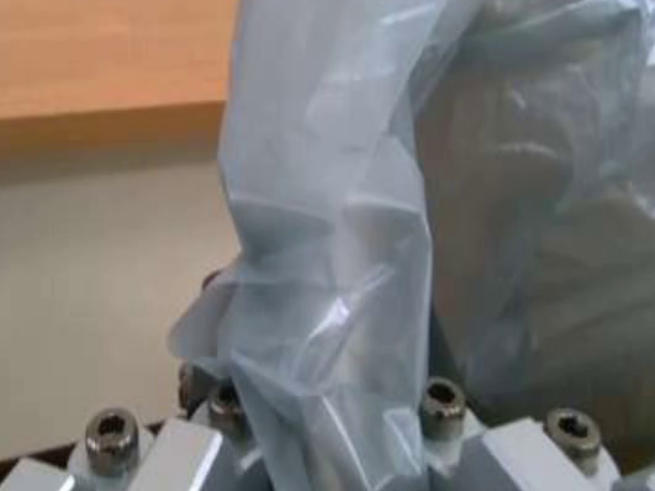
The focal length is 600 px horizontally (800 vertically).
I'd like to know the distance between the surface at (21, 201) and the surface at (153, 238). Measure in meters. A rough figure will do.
0.07 meters
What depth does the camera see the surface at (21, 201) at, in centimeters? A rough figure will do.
28 centimeters
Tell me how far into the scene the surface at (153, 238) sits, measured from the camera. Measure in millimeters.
318 millimeters
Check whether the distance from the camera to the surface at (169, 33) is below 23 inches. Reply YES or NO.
YES
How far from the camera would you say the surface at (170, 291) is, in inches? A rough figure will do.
13 inches
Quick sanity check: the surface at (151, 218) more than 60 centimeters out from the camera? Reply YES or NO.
NO
